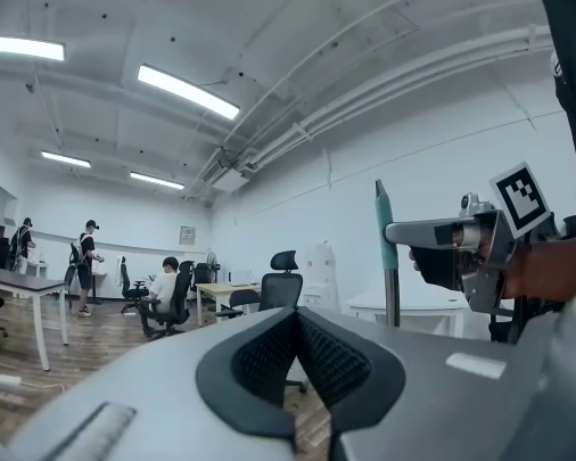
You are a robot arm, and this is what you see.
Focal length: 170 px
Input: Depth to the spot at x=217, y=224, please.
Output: 184.7 inches
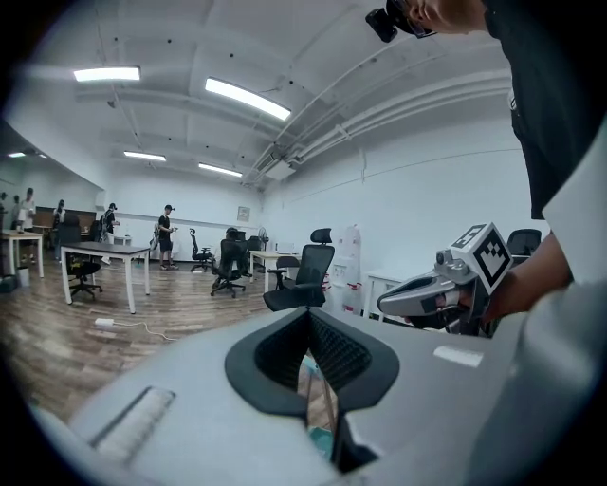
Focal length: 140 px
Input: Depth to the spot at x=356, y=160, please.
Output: 87.8 inches
